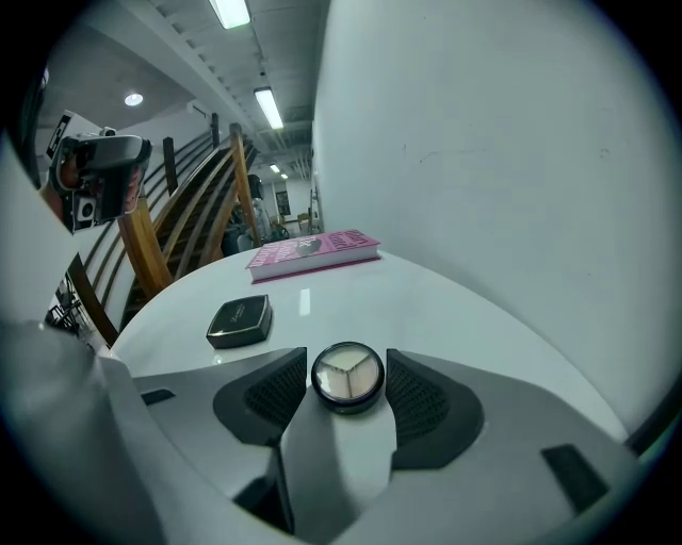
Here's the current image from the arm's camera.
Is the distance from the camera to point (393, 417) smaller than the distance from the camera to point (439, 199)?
Yes.
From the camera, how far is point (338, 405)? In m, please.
Depth: 0.091 meters.
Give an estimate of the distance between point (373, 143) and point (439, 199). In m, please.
About 0.321 meters apart.
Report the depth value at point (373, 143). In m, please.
0.393 meters, roughly.
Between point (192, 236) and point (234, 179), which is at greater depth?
Point (234, 179) sits farther back.
